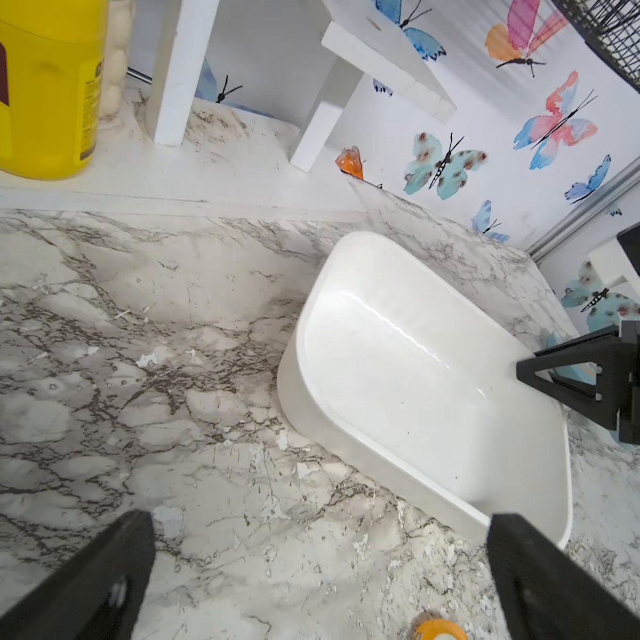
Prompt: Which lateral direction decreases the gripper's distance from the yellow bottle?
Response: left

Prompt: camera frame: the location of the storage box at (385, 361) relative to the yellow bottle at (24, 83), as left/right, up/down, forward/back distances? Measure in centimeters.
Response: 21 cm right, then 15 cm down, then 14 cm forward

